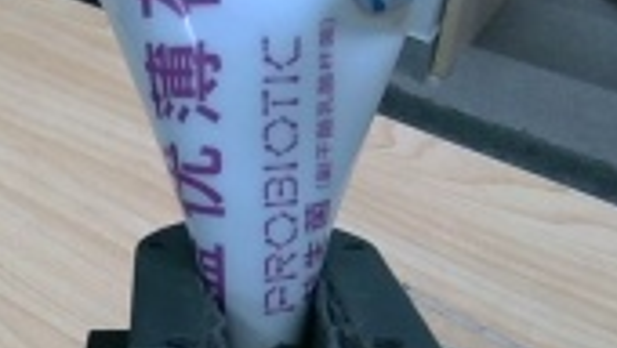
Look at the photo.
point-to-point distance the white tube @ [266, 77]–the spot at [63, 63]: 34 centimetres.
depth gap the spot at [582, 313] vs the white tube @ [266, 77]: 22 centimetres.
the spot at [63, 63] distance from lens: 39 centimetres.
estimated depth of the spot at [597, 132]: 136 centimetres.
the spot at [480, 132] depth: 134 centimetres.
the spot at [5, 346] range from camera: 26 centimetres.
